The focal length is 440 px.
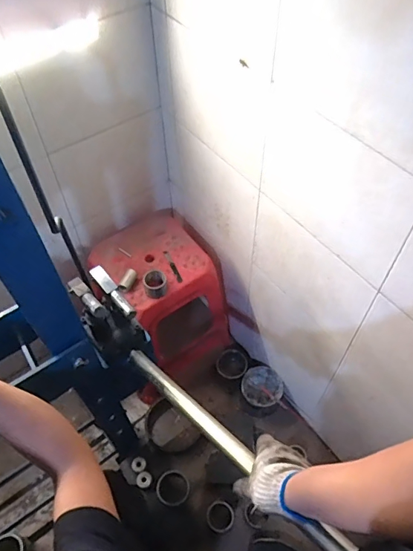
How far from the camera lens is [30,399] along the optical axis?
66.5 centimetres

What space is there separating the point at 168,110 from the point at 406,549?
99.5cm

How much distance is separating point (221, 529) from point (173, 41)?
113.4 cm

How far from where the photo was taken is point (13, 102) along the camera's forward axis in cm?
89.2

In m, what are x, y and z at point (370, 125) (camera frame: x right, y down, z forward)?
(0.224, -0.205, 0.603)

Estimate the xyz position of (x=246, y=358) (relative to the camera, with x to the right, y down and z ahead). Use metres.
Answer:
(0.123, 0.257, 1.364)

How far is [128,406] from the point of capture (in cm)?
133.1

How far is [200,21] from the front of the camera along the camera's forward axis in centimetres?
79.4

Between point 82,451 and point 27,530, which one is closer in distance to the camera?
point 82,451

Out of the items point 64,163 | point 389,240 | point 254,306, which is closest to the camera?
point 389,240

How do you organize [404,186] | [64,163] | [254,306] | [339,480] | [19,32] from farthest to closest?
[254,306] > [64,163] > [19,32] > [404,186] > [339,480]

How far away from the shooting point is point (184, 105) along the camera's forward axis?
0.97 meters

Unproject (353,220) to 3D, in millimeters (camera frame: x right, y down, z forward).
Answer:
(240, -89, 720)

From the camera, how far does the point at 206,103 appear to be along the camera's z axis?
0.90 m

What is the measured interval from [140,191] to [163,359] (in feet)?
1.68

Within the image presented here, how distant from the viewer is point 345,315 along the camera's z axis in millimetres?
873

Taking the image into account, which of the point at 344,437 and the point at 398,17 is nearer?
the point at 398,17

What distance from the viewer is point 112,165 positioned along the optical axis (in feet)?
3.71

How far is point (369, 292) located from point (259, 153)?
0.33 meters

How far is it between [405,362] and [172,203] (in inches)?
30.22

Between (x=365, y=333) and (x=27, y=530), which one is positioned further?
(x=27, y=530)

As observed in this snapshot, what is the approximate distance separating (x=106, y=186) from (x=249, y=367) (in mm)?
676

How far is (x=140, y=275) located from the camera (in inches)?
44.21
